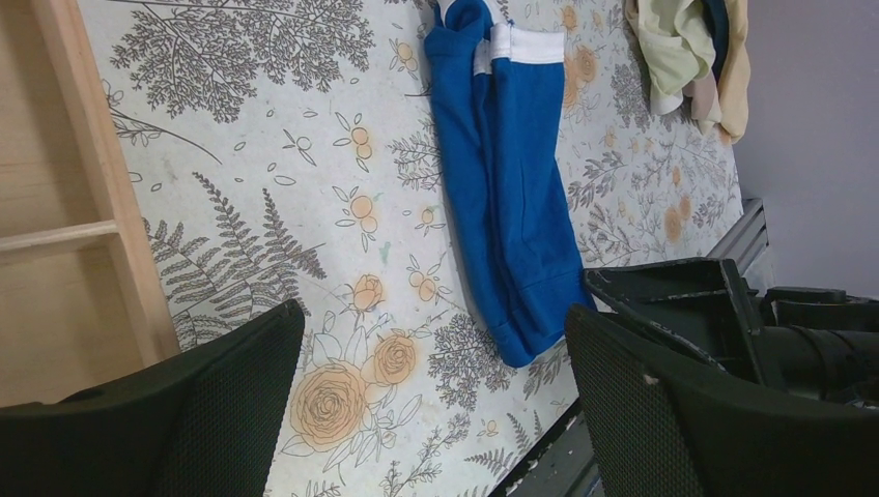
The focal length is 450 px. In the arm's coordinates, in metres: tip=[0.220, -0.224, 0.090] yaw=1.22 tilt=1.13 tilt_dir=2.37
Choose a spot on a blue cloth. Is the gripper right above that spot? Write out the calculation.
Blue cloth: pixel (495, 118)
Spot straight below the gripper: (322, 304)
Gap right in the picture ≈ 0.088 m
Gap up in the picture ≈ 0.106 m
Picture right, in the arm's axes = (cos(yaw), sin(yaw)) = (cos(1.22), sin(1.22)) = (0.344, 0.939)
Picture up, in the arm's axes = (-sin(yaw), cos(yaw)) = (-0.939, 0.344)
Move = gap right * picture right + gap up * picture up = 0.088 * (0.344, 0.939) + 0.106 * (-0.939, 0.344) = (-0.069, 0.119) m
Target = tip + move = (0.220, -0.224) + (-0.069, 0.119) = (0.151, -0.105) m
Length of the move = sqrt((-0.069)^2 + 0.119^2) = 0.138 m
Lined up (within 0.02 m)? 0.138 >= 0.02, so no
